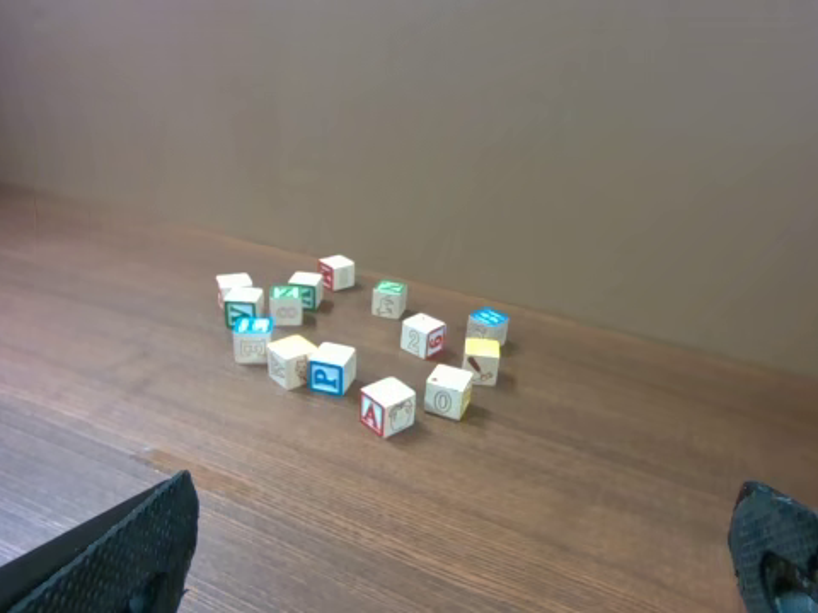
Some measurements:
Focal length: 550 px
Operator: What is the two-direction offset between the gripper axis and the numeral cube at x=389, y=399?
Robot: To center the numeral cube at x=389, y=399 on the tool axis, the gripper moves 0.056 m to the left and 0.156 m down.
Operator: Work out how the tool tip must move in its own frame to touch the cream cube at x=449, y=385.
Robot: The hand-frame displacement from the fingertips to the cream cube at x=449, y=385 is 0.014 m to the left, 0.160 m down and 0.287 m forward.
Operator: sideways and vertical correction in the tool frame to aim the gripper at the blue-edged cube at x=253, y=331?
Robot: Shift 0.181 m to the left and 0.142 m down.
